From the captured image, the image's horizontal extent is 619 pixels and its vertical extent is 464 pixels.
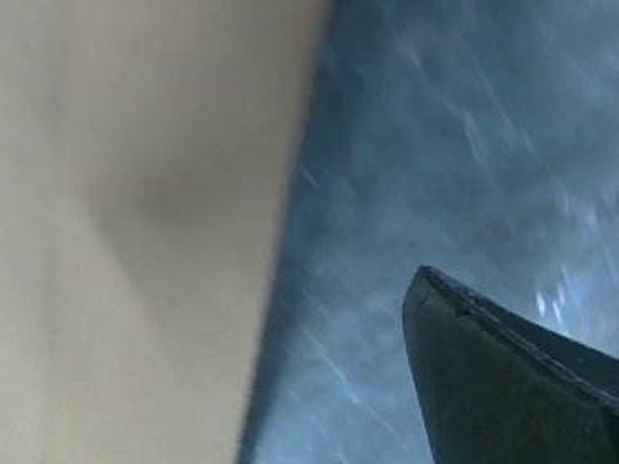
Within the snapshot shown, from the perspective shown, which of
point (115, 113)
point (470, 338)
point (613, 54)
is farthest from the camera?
point (115, 113)

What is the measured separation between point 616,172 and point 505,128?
27 mm

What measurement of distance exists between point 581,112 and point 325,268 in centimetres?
7.4

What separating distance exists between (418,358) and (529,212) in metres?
0.061

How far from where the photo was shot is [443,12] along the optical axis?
0.183 meters

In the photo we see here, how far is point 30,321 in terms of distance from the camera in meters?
0.216

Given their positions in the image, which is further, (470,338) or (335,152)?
(335,152)

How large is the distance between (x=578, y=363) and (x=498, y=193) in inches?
3.68

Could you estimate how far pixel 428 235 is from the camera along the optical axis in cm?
19.3

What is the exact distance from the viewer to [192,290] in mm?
206

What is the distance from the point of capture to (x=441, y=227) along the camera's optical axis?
192 millimetres

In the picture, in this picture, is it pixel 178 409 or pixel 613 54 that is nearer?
pixel 613 54

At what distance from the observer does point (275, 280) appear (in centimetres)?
20.2

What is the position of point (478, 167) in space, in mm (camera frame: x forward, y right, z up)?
(188, 42, 17)

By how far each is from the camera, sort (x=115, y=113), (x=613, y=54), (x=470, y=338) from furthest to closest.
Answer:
(x=115, y=113) → (x=613, y=54) → (x=470, y=338)

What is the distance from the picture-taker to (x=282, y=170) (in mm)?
196

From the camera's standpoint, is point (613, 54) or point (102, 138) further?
point (102, 138)

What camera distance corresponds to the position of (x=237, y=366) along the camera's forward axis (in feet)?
0.682

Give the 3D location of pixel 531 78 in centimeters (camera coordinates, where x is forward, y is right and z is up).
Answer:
(18.3, 5.3, 3.7)

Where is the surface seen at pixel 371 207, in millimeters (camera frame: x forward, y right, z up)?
(194, 16, 7)

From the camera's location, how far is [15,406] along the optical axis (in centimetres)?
22.2

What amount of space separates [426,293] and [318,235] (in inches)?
2.44

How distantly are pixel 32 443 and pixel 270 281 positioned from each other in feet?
0.319
